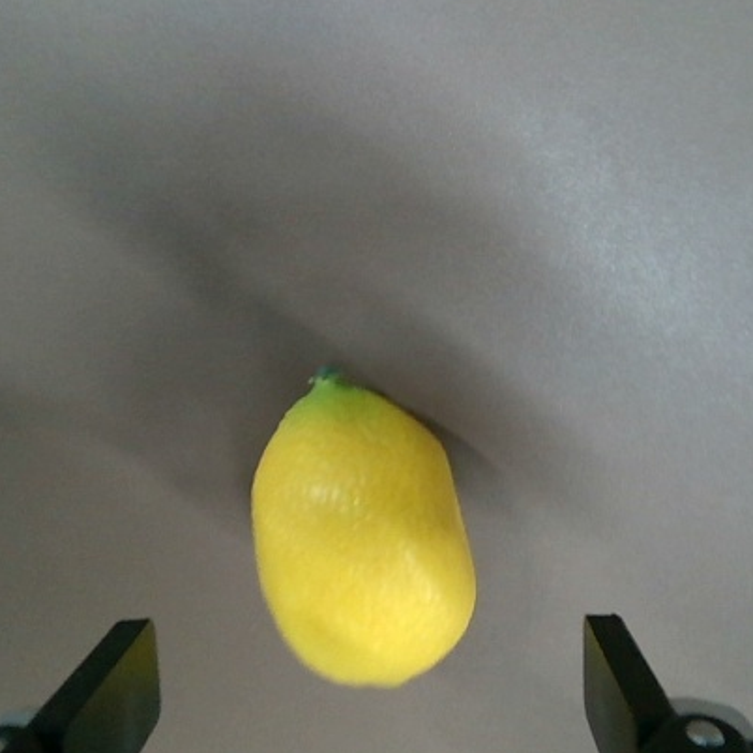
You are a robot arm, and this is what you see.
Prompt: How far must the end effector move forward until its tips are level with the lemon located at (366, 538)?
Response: 0.024 m

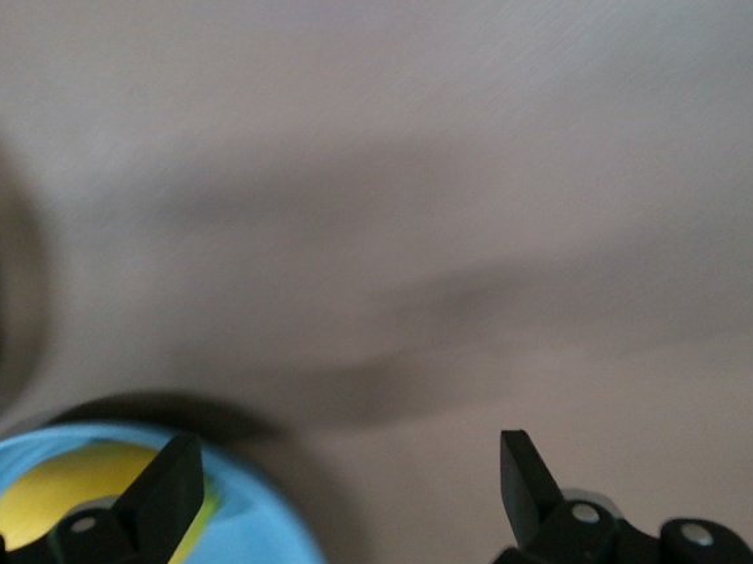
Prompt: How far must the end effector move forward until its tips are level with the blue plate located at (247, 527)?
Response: 0.078 m

